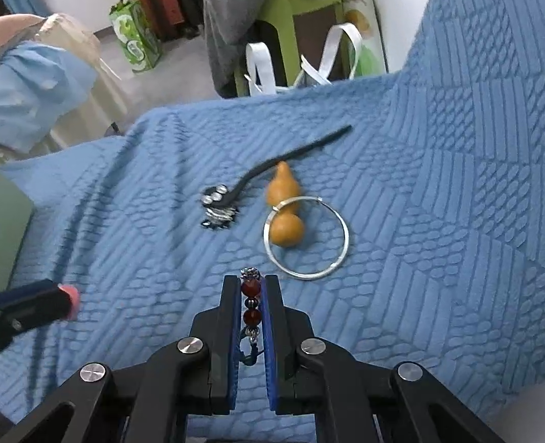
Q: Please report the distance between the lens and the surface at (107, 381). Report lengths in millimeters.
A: 61 millimeters
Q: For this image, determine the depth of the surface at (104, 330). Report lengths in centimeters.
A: 22.4 centimeters
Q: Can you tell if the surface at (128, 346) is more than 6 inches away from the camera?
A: yes
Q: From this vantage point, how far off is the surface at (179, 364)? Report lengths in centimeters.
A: 7.1 centimeters
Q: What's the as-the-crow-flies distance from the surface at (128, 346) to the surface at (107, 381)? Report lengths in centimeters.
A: 18.1 centimeters
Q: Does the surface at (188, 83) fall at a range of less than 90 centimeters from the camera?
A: no
